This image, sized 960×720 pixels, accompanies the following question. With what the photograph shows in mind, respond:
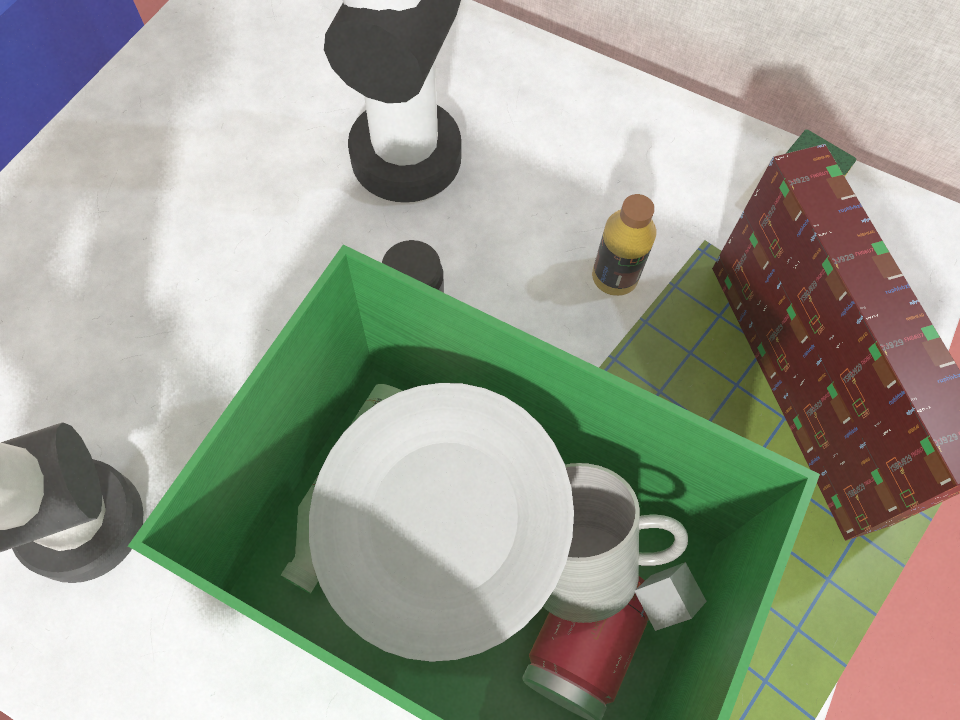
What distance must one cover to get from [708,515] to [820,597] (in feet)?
0.464

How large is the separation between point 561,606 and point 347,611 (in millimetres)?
162

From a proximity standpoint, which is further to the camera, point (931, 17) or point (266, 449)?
point (931, 17)

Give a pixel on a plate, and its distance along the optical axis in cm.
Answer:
(441, 522), 61.6 cm

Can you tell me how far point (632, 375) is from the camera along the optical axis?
0.824 meters

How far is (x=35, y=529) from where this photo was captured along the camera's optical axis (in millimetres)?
623

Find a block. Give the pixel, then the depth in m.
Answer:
(670, 596), 0.628 m

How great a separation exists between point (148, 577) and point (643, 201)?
566mm

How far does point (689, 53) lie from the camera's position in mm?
1009

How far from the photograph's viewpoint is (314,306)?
0.611 meters

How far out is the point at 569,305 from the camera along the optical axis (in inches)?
33.75

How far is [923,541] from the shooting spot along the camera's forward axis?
1.675 metres

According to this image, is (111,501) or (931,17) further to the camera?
(931,17)

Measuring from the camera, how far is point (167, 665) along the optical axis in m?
0.703

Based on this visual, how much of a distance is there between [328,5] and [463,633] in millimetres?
800

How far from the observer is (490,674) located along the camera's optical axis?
70.2 cm

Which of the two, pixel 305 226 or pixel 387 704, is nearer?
pixel 387 704

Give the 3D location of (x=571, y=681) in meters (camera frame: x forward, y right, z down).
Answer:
(0.634, 0.071, 0.249)

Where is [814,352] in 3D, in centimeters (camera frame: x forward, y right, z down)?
(72.5, 29.6, -0.7)
